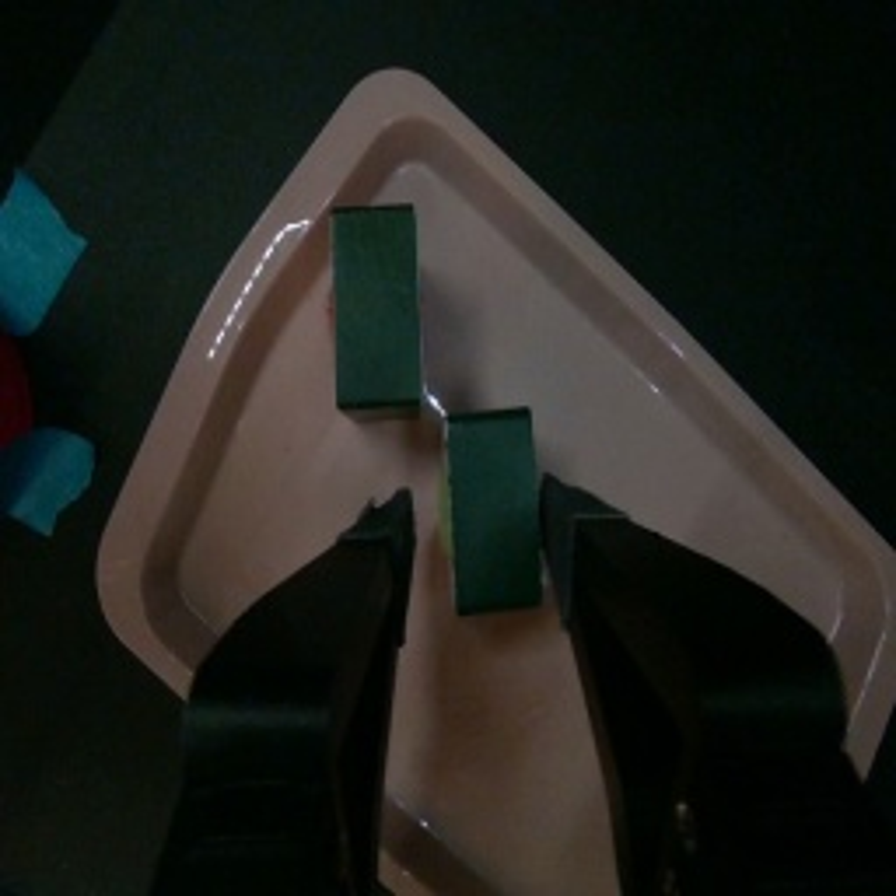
[request] Which would the camera see as farther away: the pink tray at x=246, y=467 or the dark green toy sushi block at x=376, y=250?
[reply] the pink tray
[request] More than 1.8 inches wide: is that true of the dark green toy sushi block at x=376, y=250?
[reply] nope
